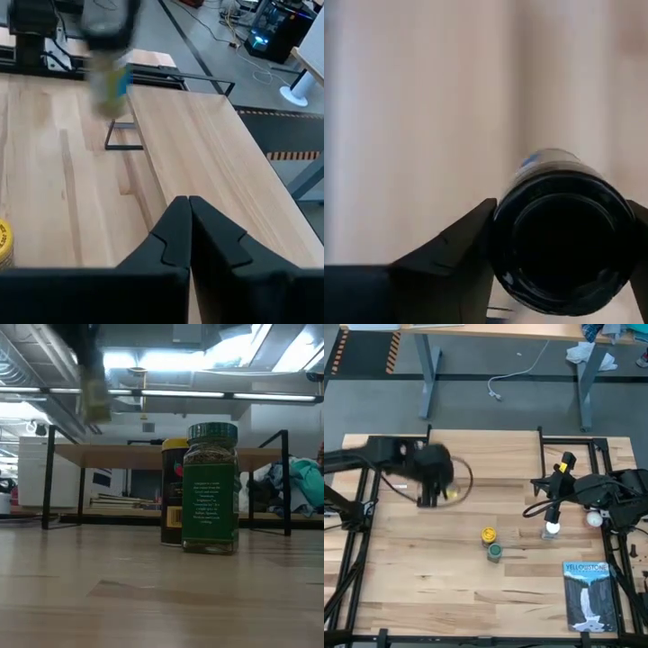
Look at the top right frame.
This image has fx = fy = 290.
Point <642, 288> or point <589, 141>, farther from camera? point <589, 141>
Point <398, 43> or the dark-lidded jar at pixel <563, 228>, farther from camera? point <398, 43>
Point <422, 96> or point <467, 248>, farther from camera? point <422, 96>
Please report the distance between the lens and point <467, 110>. 11.0 in
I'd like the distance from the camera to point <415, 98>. 11.6 in
